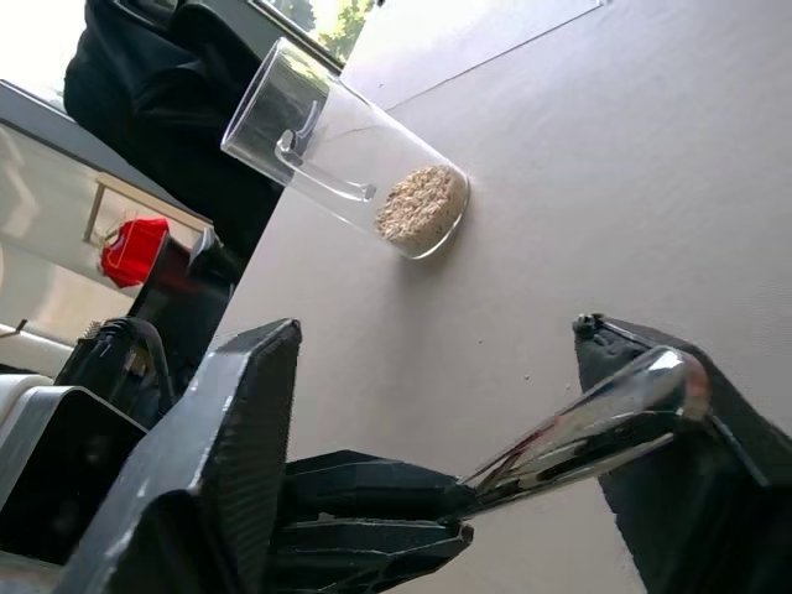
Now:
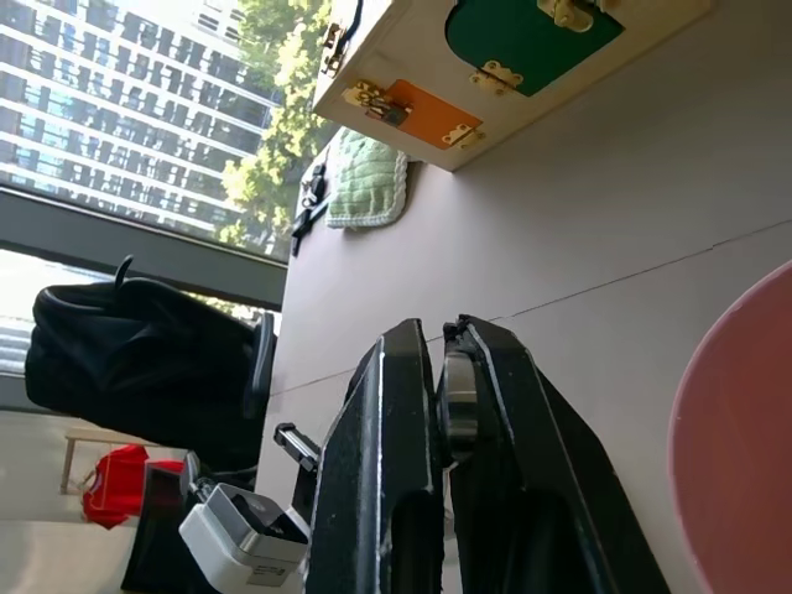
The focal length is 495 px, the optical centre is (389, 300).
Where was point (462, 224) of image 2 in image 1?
out of view
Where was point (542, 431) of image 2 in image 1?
on the gripper
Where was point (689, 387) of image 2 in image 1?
out of view
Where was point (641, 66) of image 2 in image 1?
out of view
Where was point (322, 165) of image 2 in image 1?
out of view
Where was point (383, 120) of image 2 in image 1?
out of view
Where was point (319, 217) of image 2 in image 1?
out of view
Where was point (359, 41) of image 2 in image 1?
out of view
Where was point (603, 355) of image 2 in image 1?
out of view
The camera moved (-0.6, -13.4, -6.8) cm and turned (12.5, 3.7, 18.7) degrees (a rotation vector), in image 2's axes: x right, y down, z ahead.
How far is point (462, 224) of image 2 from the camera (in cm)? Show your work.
In image 1: out of view, so can't triangulate
Depth ≈ 38.4 cm
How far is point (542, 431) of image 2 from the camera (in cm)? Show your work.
In image 1: it moves with the camera, so can't triangulate
Depth ≈ 6.4 cm
